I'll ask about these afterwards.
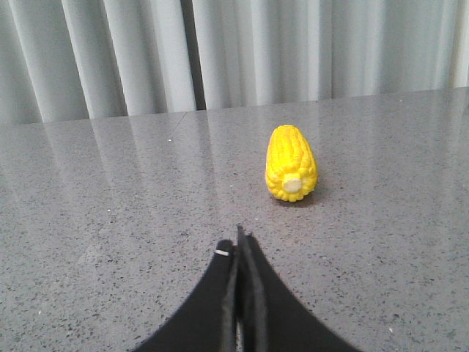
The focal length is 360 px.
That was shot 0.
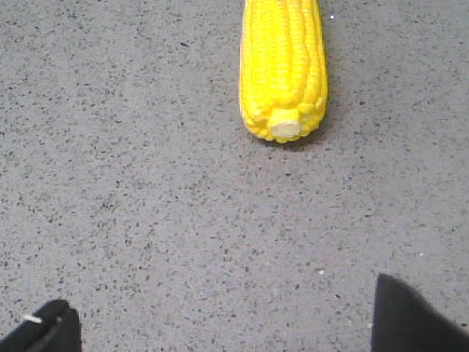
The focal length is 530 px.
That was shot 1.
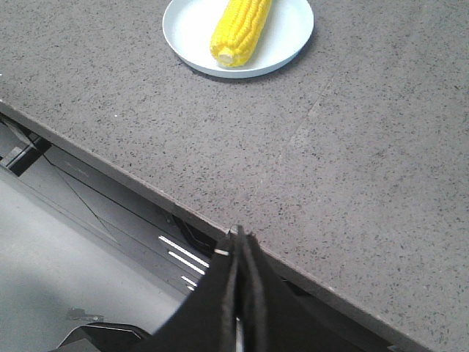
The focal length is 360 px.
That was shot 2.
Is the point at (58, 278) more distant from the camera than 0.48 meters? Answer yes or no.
yes

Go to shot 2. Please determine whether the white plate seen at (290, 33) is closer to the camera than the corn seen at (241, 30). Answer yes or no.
no

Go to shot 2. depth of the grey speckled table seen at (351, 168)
0.349 meters

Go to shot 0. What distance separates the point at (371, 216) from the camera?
0.318 meters

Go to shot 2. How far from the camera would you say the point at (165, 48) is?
0.449 meters

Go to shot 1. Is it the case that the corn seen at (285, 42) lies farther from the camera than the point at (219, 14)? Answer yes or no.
no

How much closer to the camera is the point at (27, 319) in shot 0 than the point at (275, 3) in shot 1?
0.080 meters

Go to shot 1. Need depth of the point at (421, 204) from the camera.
0.298 meters

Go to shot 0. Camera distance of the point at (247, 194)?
0.383 meters

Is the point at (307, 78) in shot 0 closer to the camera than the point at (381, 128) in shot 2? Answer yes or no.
no

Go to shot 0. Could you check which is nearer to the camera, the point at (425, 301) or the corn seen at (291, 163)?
the point at (425, 301)

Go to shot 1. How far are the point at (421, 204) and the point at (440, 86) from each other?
0.092 meters

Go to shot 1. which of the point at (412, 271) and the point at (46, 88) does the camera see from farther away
the point at (46, 88)

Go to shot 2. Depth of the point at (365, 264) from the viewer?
0.300 meters

